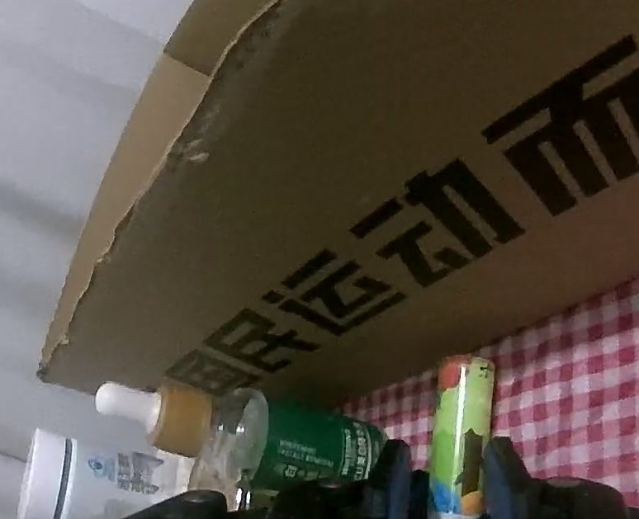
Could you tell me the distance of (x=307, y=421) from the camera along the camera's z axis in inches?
7.22

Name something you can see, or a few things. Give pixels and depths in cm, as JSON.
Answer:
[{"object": "glue stick", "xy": [461, 446], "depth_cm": 14.2}]

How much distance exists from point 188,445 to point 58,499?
0.329 feet

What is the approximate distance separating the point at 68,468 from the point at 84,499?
1.6 centimetres

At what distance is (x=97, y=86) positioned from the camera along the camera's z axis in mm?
1475

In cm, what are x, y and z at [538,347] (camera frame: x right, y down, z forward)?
(5.9, 2.3, 15.6)

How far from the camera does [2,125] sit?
4.370ft

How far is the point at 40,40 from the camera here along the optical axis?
4.646 feet

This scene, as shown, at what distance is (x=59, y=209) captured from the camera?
137.7cm

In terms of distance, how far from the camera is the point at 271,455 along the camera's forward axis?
0.171 meters

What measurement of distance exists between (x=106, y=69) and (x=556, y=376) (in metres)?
1.580

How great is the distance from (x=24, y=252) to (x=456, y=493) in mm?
1383

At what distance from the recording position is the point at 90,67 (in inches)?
58.09

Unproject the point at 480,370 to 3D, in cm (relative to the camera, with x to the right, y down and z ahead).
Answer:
(4.3, 3.0, 16.0)

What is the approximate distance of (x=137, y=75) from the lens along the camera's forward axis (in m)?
1.536
